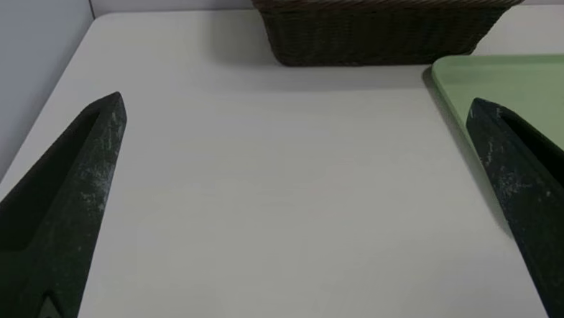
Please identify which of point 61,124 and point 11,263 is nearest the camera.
point 11,263
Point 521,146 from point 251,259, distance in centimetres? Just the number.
26.9
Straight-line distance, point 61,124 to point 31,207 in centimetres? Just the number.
42.2
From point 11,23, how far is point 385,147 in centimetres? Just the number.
38.3
